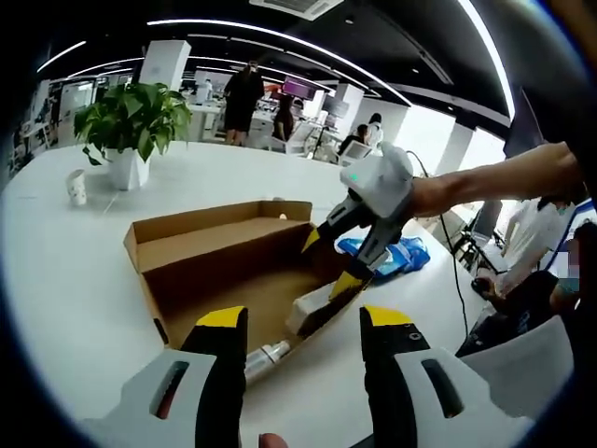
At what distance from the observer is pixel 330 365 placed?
22.5 centimetres

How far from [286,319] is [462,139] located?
5552 mm

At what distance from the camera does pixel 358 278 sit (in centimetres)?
23.4

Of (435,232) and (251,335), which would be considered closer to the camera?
(251,335)

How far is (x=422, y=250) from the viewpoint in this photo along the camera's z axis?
0.492 meters

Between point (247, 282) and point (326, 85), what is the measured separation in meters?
7.634

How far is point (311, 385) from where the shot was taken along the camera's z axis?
191 millimetres

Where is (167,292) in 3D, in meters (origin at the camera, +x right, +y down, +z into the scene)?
(-0.179, 0.092, 0.197)

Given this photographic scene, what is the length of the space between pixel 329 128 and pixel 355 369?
434.1 cm

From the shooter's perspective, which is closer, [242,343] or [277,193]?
[242,343]

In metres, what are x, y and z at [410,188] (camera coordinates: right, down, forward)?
(0.117, -0.038, 0.195)

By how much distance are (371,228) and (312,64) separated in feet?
21.817

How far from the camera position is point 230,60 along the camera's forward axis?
13.896 feet

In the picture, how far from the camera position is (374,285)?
1.311 feet

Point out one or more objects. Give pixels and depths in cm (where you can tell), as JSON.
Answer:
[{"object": "paper cup", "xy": [76, 187]}, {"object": "white printed carton", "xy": [312, 308], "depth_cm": 22.9}, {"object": "brown cardboard shoe box", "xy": [233, 267], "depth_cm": 27.4}, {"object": "cable", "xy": [455, 272]}, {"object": "potted green plant", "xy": [131, 118]}, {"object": "small clear bottle", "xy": [267, 357]}]

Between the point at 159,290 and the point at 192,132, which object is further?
the point at 192,132

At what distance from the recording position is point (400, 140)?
191.56 inches

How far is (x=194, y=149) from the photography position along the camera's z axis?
761 mm
